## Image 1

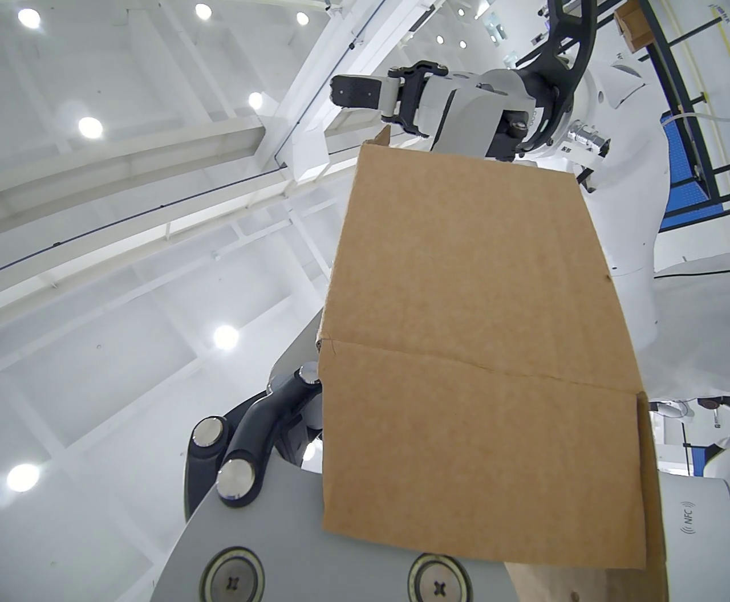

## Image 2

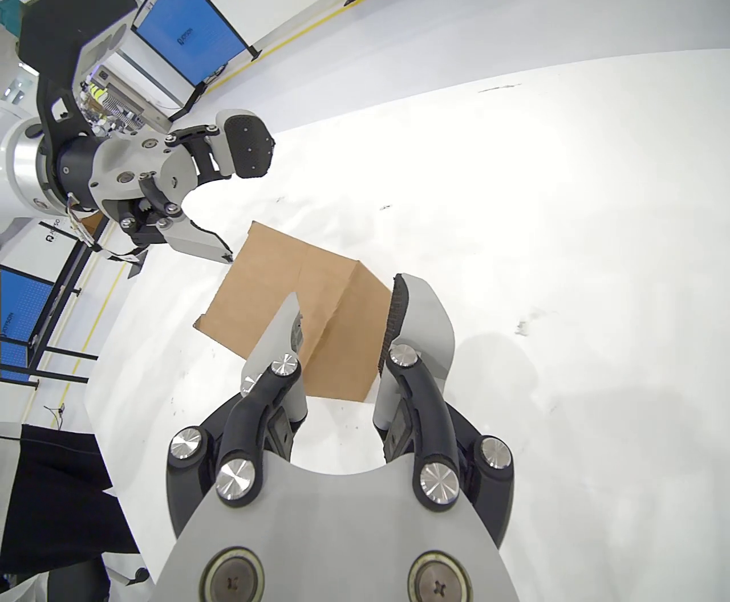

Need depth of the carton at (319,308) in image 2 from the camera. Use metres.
0.15
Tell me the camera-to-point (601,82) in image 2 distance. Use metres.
0.18
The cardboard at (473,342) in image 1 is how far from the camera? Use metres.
0.06
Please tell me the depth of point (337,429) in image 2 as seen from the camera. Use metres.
0.21
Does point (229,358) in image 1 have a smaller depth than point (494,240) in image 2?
No.
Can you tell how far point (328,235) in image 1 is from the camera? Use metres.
4.47
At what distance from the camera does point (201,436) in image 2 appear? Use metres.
0.07
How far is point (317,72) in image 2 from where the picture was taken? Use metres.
1.87
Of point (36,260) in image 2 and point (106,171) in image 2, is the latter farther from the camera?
No.
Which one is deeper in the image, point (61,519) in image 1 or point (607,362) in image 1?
point (61,519) in image 1
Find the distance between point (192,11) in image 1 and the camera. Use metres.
3.34
